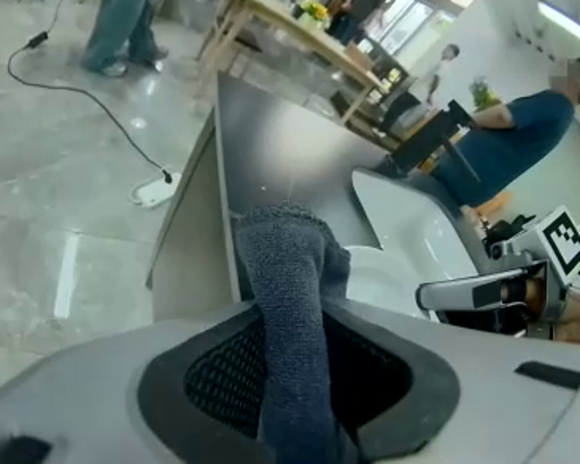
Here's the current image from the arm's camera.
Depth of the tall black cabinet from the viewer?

I don't see the tall black cabinet anywhere in the frame.

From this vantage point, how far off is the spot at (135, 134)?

980 mm

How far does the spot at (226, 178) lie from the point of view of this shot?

185 mm

